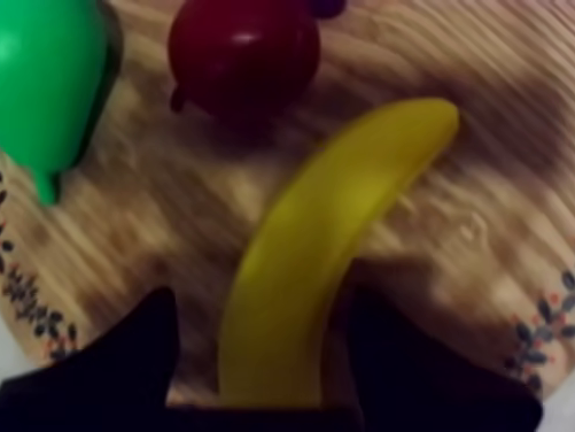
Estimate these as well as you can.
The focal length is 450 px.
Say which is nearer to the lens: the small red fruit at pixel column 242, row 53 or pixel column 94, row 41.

The small red fruit at pixel column 242, row 53 is nearer.

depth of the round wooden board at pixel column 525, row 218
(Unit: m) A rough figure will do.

0.14 metres.

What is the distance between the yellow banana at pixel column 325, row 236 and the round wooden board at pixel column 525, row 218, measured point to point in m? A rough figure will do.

~0.07 metres

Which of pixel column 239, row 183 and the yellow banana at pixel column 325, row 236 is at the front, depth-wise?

That would be the yellow banana at pixel column 325, row 236.

